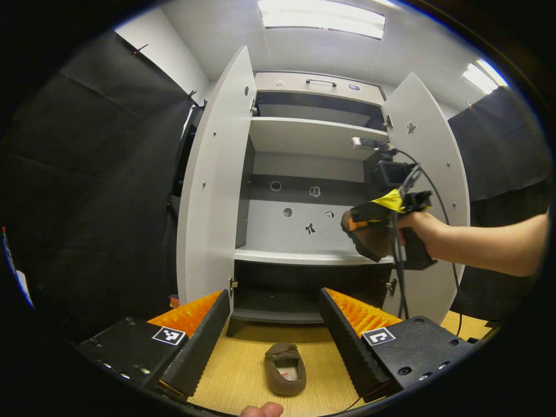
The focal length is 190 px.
[request] What's the depth of the point at 299,188 in this frame?
[reply] 74.1 centimetres
[request] what's the real distance the point at 370,289 to the point at 209,270
[reply] 57.8 centimetres
[request] Quick one: the point at 179,327 or the point at 356,86, which is farther out from the camera?
[reply] The point at 356,86
[request] Can you tell me whether the point at 370,289 or the point at 163,218 is closer to the camera?
[reply] The point at 370,289
[request] Which of the point at 288,268 and the point at 209,270 is at the greater distance from the camera?
[reply] The point at 288,268
[request] Between the point at 356,86 and the point at 163,218, what's the distance?
[reply] 112.7 centimetres
